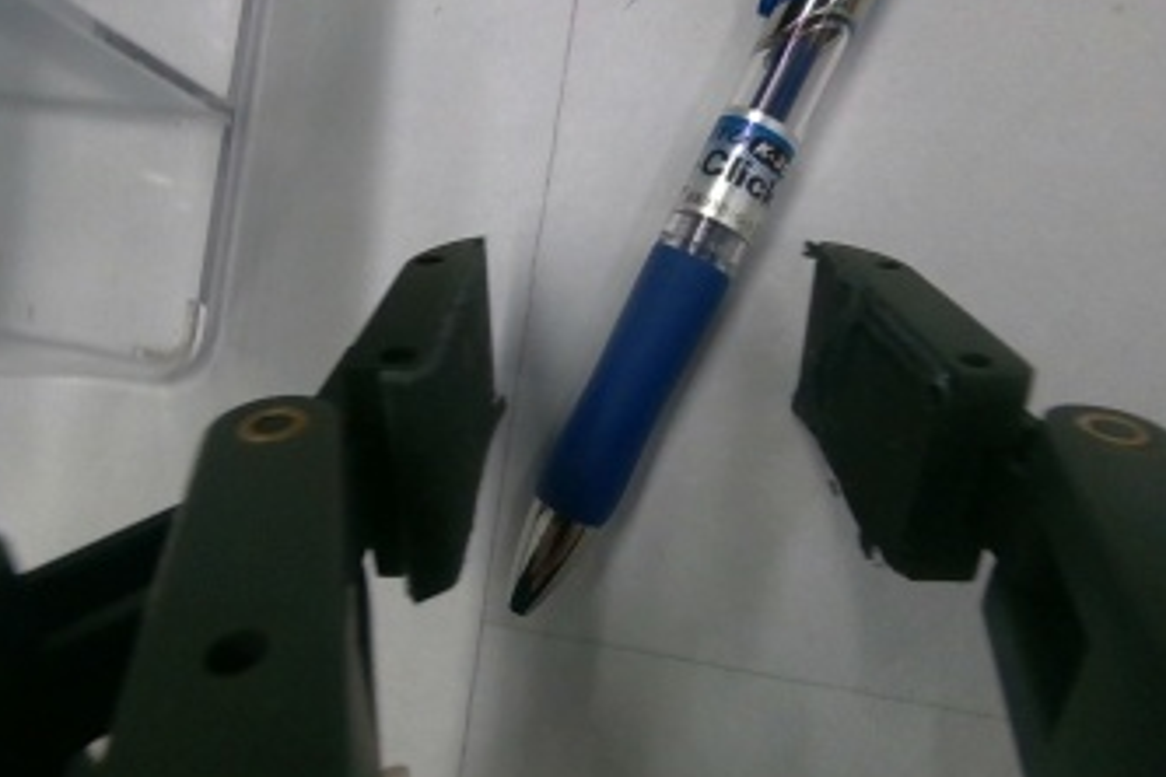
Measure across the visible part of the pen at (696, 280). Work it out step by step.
True size ≈ 1.1 cm
Edges: (648, 257), (723, 294)
Size in the image = √((723 − 648)² + (294 − 257)²) = 84 px
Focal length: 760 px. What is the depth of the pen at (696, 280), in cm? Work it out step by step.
Distance from the camera = focal length × true size ÷ size in the image = 760 × 1.1 ÷ 84 = 10.0 cm
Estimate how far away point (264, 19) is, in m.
0.121
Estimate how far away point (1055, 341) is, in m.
0.104
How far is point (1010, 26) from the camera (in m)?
0.106
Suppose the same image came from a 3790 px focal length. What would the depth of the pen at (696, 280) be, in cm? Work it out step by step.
Distance from the camera = focal length × true size ÷ size in the image = 3790 × 1.1 ÷ 84 = 49.6 cm
